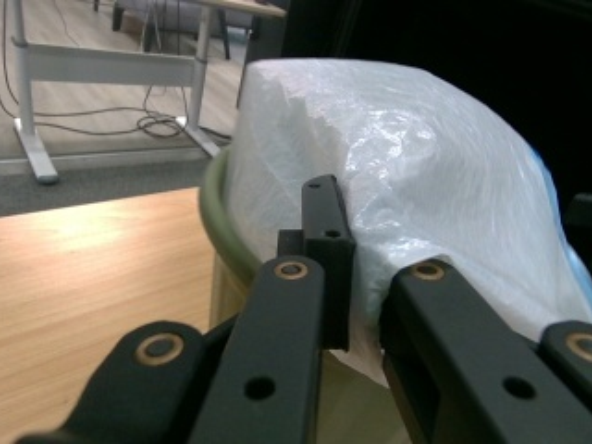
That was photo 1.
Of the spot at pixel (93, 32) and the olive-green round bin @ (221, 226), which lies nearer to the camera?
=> Of the two, the spot at pixel (93, 32) and the olive-green round bin @ (221, 226), the one nearest the camera is the olive-green round bin @ (221, 226).
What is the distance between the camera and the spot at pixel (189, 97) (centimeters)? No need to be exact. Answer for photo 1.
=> The camera is separated from the spot at pixel (189, 97) by 211 cm.
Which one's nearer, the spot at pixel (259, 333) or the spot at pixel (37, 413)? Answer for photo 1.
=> Comparing the spot at pixel (259, 333) with the spot at pixel (37, 413), the nearer to the camera is the spot at pixel (259, 333).
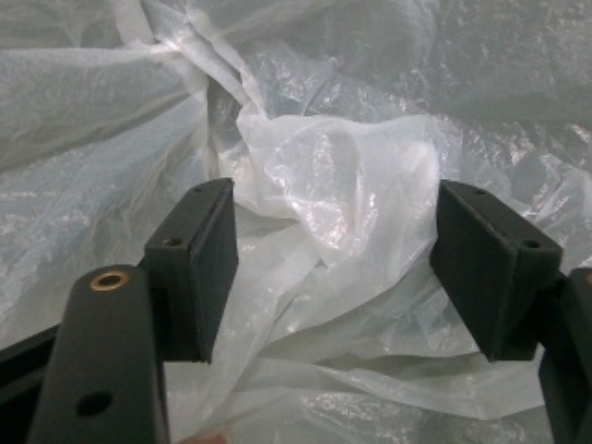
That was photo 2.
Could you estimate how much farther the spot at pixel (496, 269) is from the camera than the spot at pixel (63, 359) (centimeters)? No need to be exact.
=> From the viewpoint, the spot at pixel (496, 269) is farther than the spot at pixel (63, 359) by approximately 2 cm.
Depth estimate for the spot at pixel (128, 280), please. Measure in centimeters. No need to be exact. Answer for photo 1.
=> Measured from the camera, the spot at pixel (128, 280) is 40 cm away.
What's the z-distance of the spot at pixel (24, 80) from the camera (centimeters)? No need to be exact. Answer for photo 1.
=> The range from the camera to the spot at pixel (24, 80) is 156 cm.
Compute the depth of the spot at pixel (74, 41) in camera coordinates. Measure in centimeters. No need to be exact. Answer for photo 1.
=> The distance between the lens and the spot at pixel (74, 41) is 284 cm.
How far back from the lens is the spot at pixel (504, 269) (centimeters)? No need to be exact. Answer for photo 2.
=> Seen from the camera, the spot at pixel (504, 269) lies at a depth of 8 cm.
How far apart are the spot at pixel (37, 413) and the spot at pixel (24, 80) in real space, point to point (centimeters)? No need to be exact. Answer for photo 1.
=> Going straight from the spot at pixel (37, 413) to the spot at pixel (24, 80) covers 167 cm.
